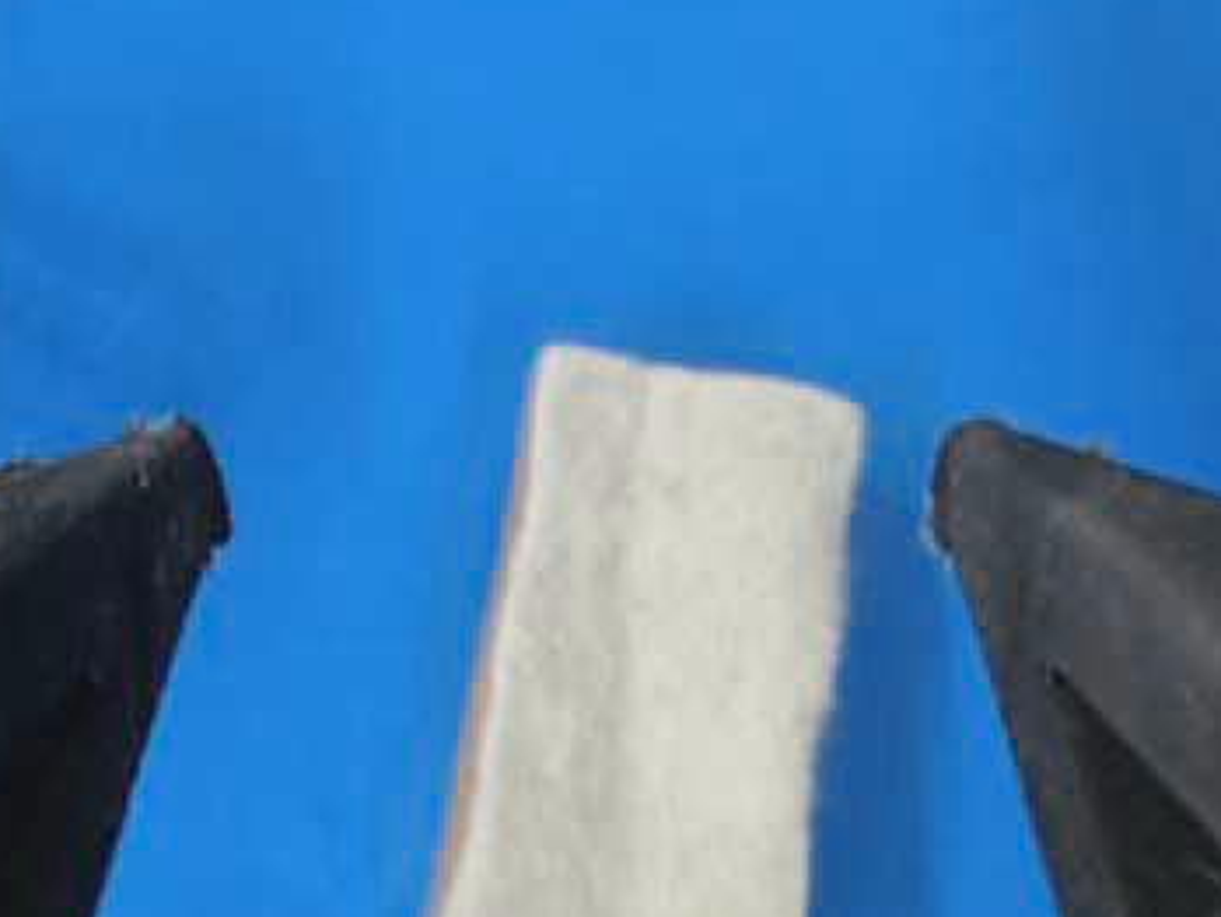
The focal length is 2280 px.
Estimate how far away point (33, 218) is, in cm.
41.5
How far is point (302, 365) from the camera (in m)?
0.405
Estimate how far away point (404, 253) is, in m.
0.417
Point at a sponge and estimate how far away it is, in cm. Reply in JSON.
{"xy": [659, 701], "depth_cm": 35.5}
